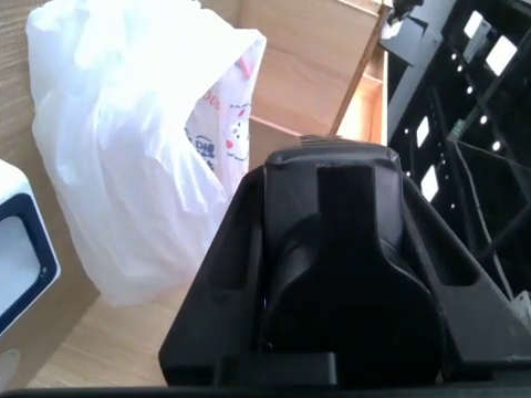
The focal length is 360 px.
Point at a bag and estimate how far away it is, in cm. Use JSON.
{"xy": [144, 66], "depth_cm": 24.6}
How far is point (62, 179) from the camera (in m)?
0.259
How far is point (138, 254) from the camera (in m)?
0.324
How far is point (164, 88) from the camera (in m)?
0.238
